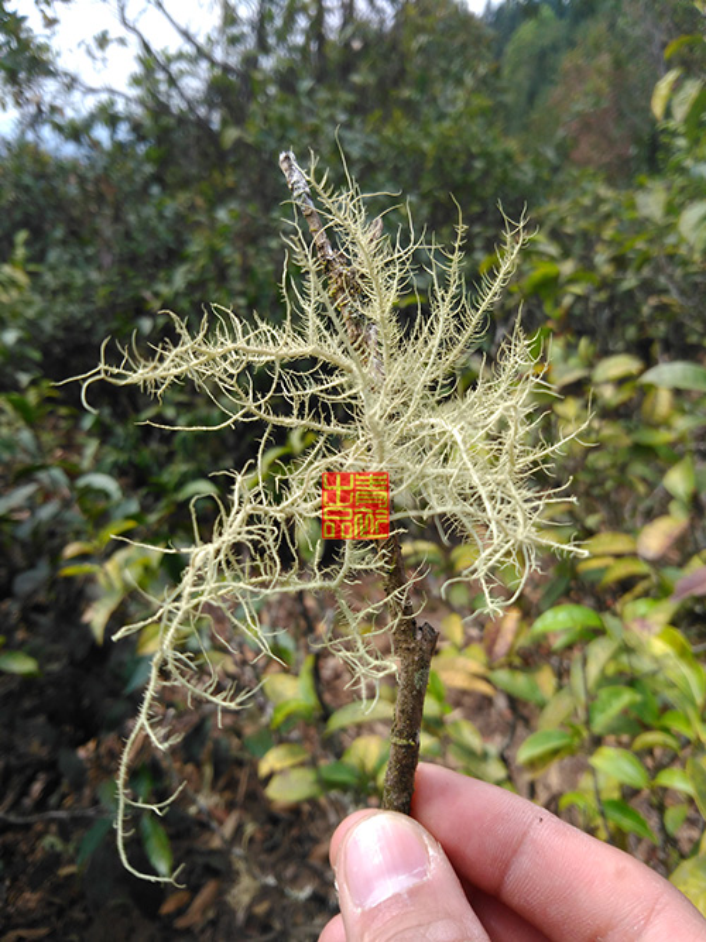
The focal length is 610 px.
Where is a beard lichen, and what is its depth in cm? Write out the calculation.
Pixel: (350, 432)
Opposite edges: (119, 845), (509, 223)
Apparent size = sqrt((509 - 119)**2 + (845 - 223)**2) = 734 px
True size ~ 11.7 cm
Depth = focal length * true size / apparent size = 610 * 11.7 / 734 = 9.7 cm
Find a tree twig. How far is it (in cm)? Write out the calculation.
Pixel: (398, 603)
Opposite edges: (291, 151), (410, 807)
Apparent size = sqrt((410 - 291)**2 + (807 - 151)**2) = 667 px
True size ~ 10.7 cm
Depth = focal length * true size / apparent size = 610 * 10.7 / 667 = 9.8 cm
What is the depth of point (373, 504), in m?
0.094
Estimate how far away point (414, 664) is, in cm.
9.7
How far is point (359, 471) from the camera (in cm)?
9.8
